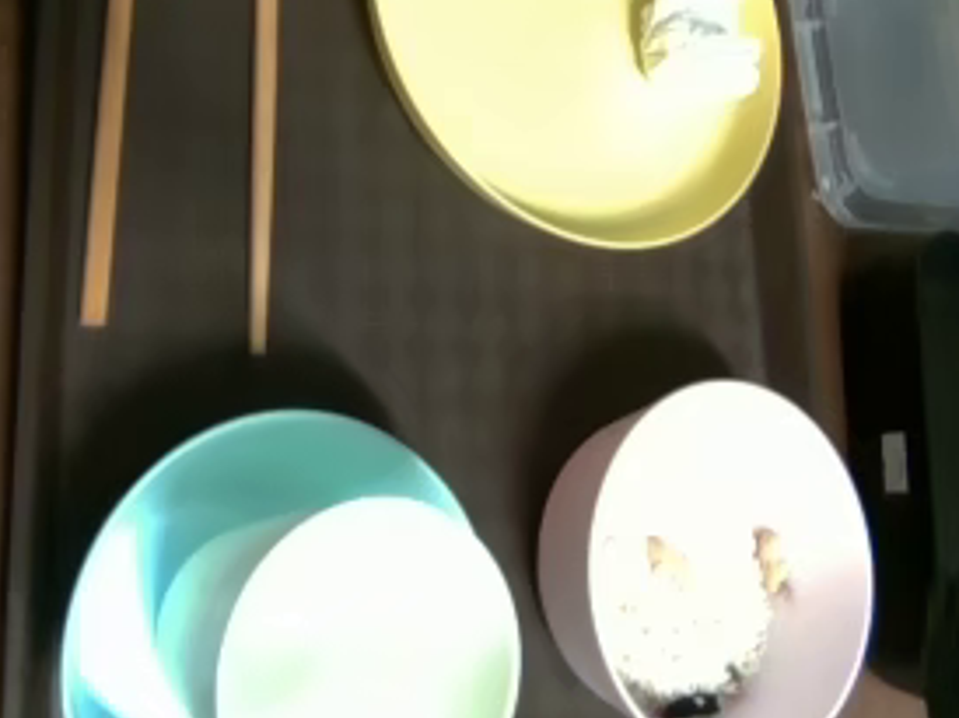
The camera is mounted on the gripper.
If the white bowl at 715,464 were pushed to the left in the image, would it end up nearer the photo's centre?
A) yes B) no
A
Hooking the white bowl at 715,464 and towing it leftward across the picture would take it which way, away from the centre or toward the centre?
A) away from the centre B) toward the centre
B
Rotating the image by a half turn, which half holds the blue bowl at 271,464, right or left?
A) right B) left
A
